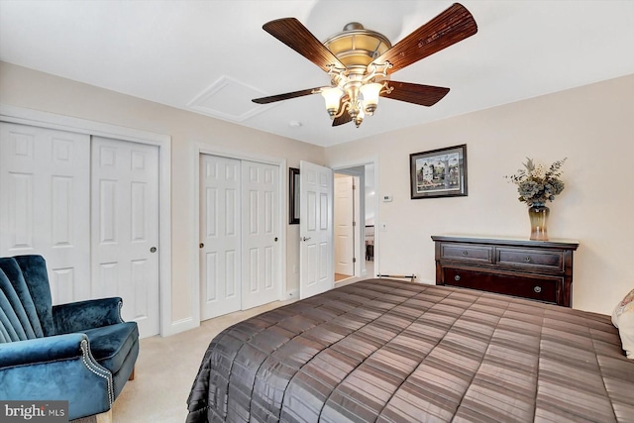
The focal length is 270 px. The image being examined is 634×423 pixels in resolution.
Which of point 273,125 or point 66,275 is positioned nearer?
point 66,275

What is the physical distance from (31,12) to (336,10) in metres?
1.73

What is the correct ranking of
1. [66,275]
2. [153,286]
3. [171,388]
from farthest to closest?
[153,286], [66,275], [171,388]

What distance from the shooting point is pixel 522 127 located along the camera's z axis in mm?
2693

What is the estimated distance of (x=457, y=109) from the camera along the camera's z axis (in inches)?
116

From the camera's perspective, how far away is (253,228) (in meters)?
3.59

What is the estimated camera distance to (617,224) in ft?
7.36

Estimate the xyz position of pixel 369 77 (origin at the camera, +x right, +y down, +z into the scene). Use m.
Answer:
(0.30, -0.77, 1.55)

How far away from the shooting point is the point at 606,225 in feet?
7.50

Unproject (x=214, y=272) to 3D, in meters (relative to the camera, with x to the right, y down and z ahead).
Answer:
(-1.22, 0.73, 3.23)

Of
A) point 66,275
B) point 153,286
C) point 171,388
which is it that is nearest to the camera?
point 171,388

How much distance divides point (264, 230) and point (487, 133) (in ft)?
9.49

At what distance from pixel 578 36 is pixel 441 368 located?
2233 millimetres

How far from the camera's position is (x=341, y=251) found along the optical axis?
564cm

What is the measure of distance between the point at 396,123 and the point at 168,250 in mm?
2986

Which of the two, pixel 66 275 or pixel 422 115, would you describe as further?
pixel 422 115

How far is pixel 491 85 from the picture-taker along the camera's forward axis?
2.41 m

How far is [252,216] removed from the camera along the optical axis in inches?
141

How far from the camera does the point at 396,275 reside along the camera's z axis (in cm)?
342

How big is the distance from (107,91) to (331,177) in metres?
2.94

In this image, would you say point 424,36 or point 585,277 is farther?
point 585,277

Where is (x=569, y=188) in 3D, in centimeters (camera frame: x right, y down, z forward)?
(229, -21, 246)

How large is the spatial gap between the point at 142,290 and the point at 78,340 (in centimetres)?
146
